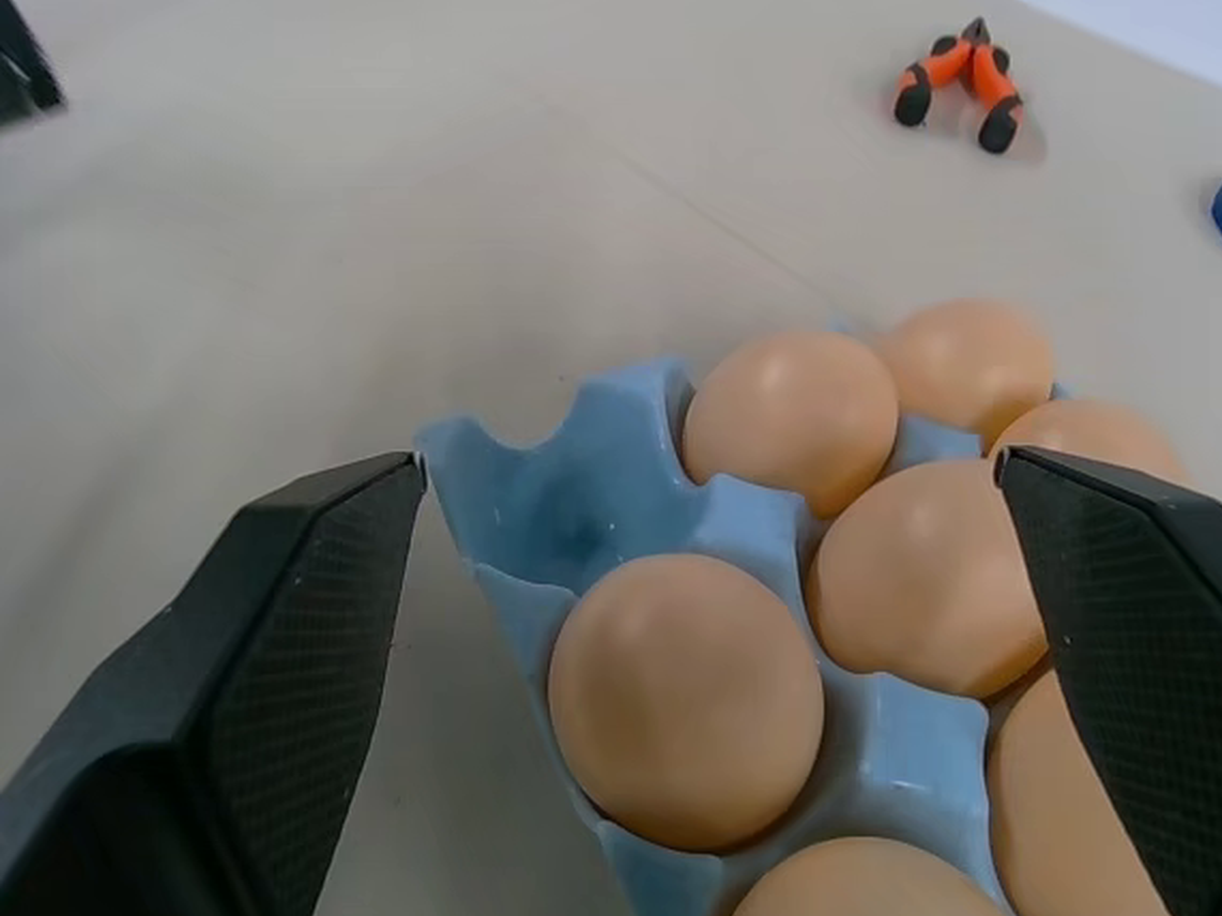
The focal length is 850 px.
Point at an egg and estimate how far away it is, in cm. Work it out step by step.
Position in the image: (681, 679)
Endpoints: (560, 638), (812, 764)
Size in pixels = sqrt((812 - 560)^2 + (764 - 638)^2) = 282 px
Actual size ≈ 4.3 cm
Depth = focal length * actual size / size in pixels = 850 * 4.3 / 282 = 13.0 cm
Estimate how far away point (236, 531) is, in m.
0.073
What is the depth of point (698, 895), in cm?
11.9
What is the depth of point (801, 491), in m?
0.176
